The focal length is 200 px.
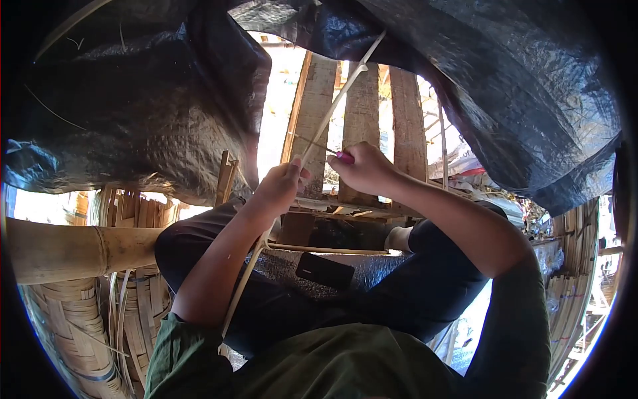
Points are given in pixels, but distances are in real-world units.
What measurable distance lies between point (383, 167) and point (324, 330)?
1.039 ft

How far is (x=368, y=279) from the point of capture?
0.551m

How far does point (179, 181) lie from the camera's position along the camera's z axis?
0.481 meters

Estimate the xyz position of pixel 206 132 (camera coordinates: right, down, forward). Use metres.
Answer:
(-0.363, -0.201, 0.578)

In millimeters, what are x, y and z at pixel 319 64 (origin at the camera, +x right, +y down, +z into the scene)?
(7, -363, 488)

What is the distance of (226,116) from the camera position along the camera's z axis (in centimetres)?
74.4

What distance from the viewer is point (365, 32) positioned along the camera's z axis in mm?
463

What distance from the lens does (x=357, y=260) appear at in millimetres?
566

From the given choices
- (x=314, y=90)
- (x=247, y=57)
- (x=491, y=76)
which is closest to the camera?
(x=491, y=76)

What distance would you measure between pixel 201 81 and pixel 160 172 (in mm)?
429

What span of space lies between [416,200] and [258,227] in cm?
22.8

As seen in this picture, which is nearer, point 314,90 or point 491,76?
point 491,76

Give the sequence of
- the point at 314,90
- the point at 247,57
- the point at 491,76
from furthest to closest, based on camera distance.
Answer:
the point at 247,57
the point at 314,90
the point at 491,76

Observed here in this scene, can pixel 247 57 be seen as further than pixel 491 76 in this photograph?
Yes

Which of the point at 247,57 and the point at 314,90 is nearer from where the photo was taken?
the point at 314,90

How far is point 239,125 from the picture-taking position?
0.788m

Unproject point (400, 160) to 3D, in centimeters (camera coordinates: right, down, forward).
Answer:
(18.8, -7.5, 42.8)

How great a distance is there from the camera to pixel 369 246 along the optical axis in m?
0.766

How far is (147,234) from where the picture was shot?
0.304m

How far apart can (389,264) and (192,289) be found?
1.714 feet

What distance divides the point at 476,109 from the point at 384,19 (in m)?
0.365

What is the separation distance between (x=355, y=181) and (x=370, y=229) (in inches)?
21.16

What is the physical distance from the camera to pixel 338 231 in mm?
778
